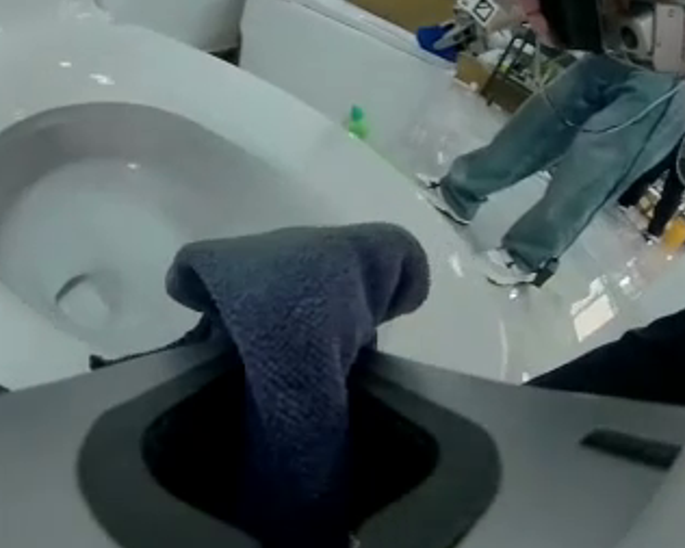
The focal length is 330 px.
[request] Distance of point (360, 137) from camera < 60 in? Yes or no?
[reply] yes
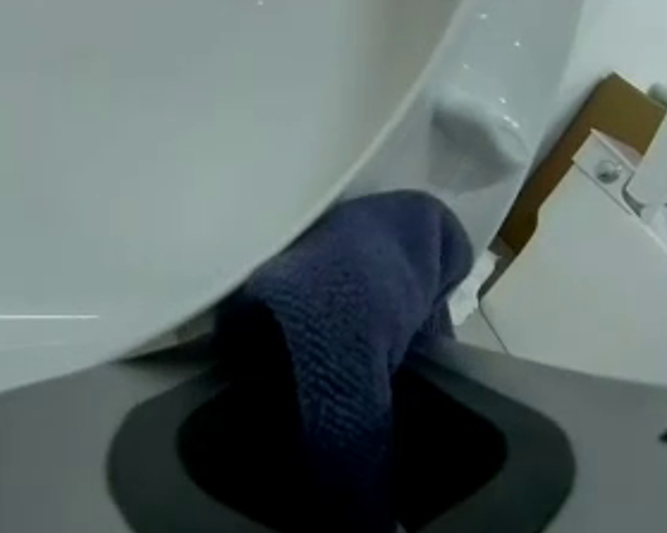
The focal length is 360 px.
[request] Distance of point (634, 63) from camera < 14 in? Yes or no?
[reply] no
